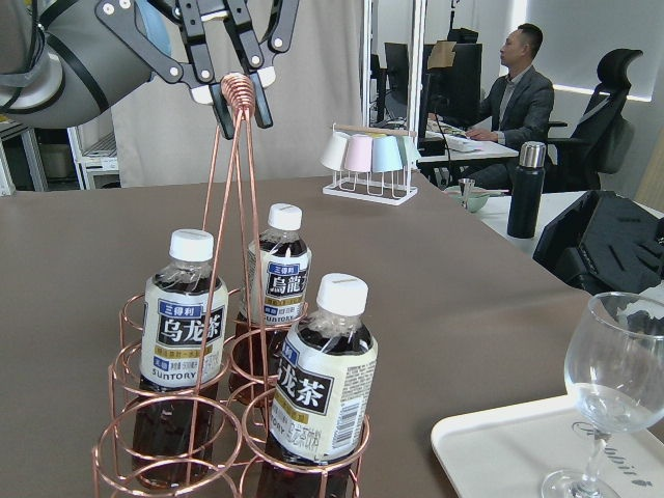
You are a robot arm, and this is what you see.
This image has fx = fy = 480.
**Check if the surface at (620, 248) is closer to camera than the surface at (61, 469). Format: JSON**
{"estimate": false}

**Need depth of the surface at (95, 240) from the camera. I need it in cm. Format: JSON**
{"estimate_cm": 103.0}

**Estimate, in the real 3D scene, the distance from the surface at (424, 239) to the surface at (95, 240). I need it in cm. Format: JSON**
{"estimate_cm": 70.1}

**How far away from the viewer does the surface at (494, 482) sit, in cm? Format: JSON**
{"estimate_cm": 45.0}

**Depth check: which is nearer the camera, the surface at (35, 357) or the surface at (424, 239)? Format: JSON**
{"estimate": "surface at (35, 357)"}

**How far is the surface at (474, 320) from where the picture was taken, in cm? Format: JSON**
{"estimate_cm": 71.4}

